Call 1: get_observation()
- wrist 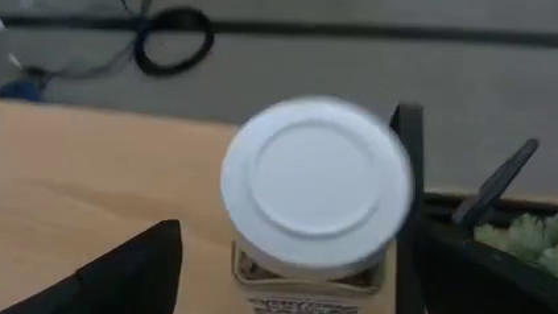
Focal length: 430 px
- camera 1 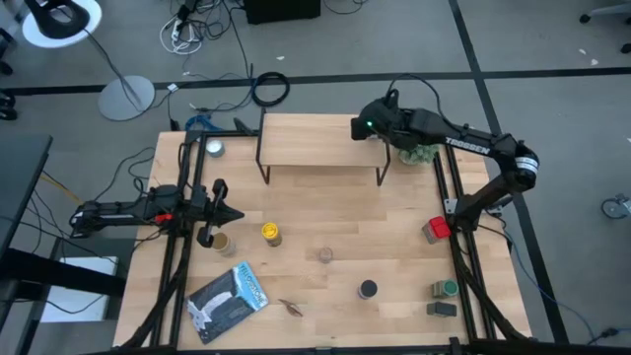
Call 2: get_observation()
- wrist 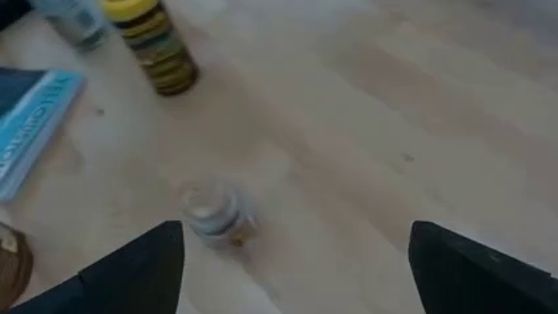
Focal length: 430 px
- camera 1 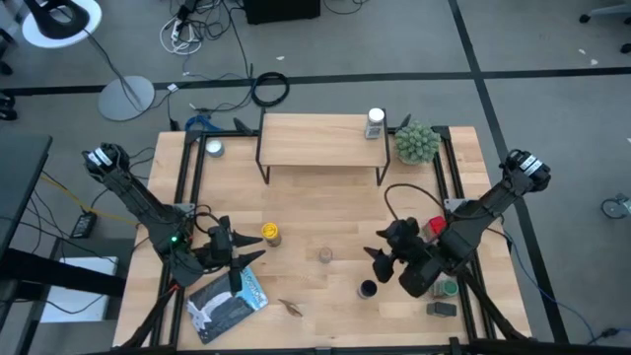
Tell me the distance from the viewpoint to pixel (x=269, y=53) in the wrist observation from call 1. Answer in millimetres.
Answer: That's 1521 mm.
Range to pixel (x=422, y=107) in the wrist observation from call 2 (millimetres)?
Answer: It's 349 mm away.
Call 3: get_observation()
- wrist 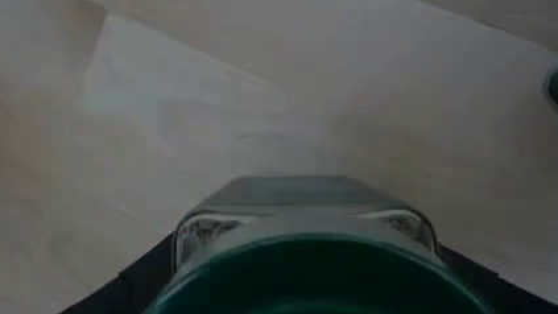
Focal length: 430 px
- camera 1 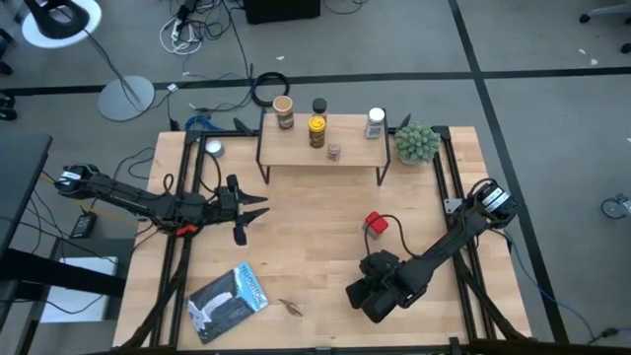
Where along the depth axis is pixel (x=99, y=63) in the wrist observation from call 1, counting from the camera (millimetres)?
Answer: It's roughly 1504 mm from the lens.
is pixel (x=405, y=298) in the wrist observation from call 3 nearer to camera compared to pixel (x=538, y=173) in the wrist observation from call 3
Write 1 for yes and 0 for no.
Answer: 1
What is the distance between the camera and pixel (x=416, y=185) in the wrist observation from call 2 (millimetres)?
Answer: Approximately 315 mm.
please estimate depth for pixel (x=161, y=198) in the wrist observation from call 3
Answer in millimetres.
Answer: Pixel (x=161, y=198) in the wrist observation from call 3 sits about 162 mm away.
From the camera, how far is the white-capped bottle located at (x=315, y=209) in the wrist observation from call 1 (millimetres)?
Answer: 101 mm.
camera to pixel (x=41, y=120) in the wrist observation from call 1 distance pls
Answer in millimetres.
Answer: The camera is 239 mm from pixel (x=41, y=120) in the wrist observation from call 1.
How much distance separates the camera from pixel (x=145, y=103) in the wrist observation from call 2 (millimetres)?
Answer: Estimated at 411 mm.
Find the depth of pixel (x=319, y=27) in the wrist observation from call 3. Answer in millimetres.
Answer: 146 mm, roughly.
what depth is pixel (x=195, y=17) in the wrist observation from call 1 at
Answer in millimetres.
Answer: Estimated at 1604 mm.
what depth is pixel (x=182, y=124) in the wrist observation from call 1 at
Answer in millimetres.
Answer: Roughly 239 mm.
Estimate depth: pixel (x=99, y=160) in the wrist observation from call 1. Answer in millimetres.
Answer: Around 227 mm.
